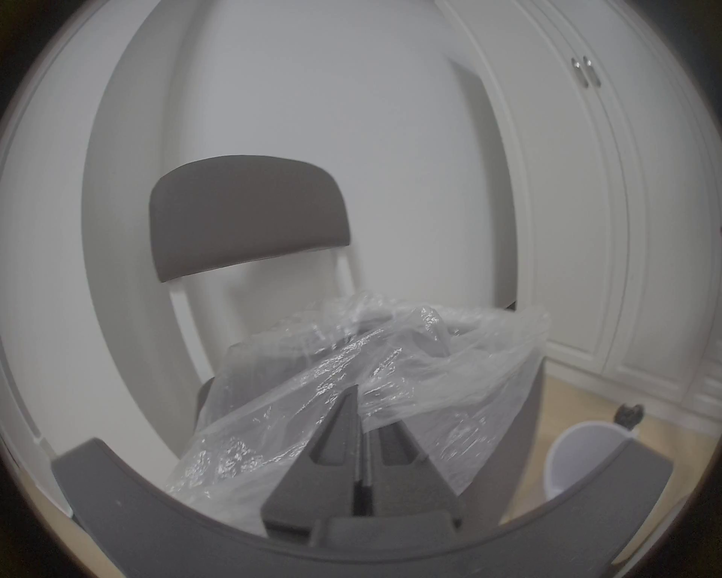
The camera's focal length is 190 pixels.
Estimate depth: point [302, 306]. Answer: That's 52 cm.
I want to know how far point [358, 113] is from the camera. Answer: Approximately 49 cm.
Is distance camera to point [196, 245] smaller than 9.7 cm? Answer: No.
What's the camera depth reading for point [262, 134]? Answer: Around 39 cm.
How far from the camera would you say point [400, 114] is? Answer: About 54 cm from the camera.
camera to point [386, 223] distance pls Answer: About 59 cm.
